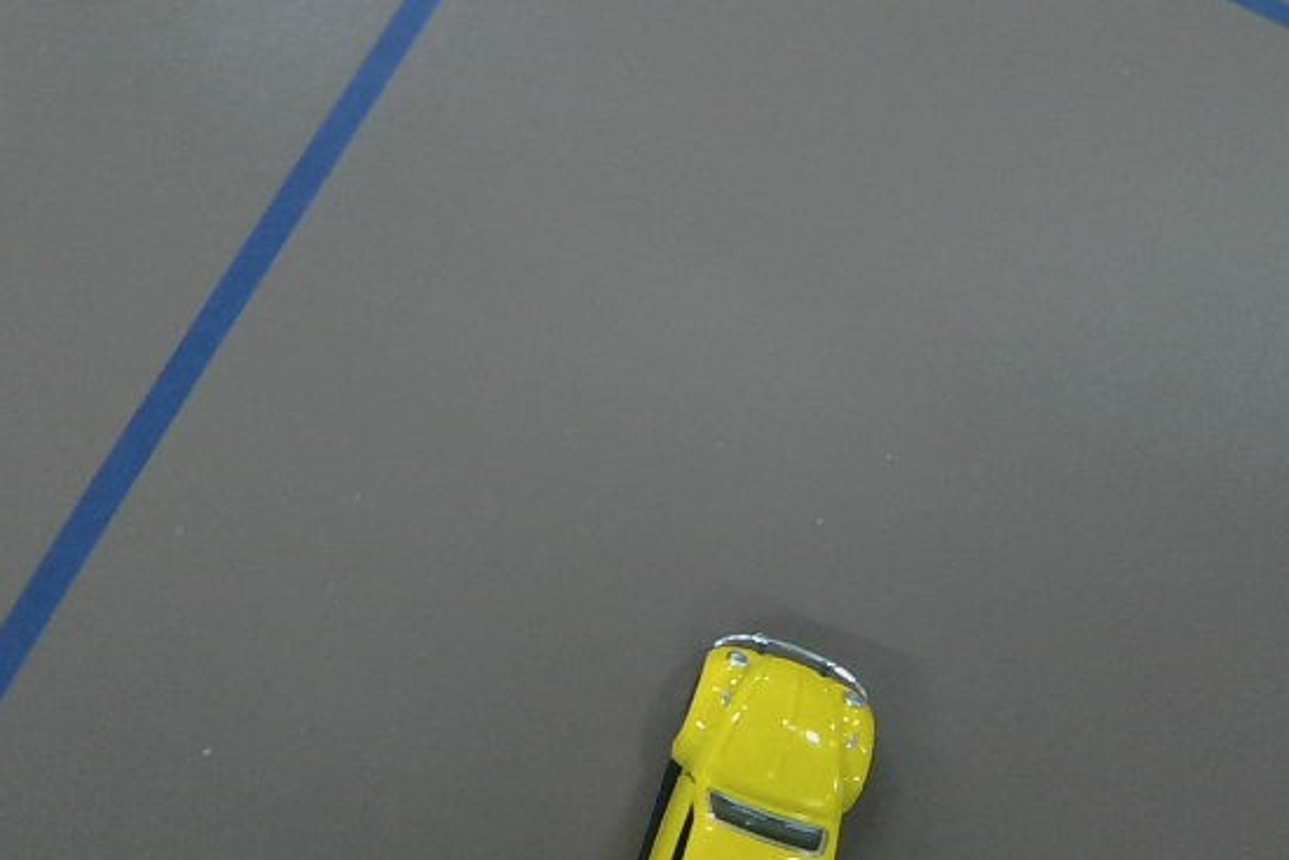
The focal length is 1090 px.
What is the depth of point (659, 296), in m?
0.326
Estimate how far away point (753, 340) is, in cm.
32.6
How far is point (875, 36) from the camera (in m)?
0.358
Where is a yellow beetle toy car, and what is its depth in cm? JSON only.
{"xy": [765, 774], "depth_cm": 26.4}
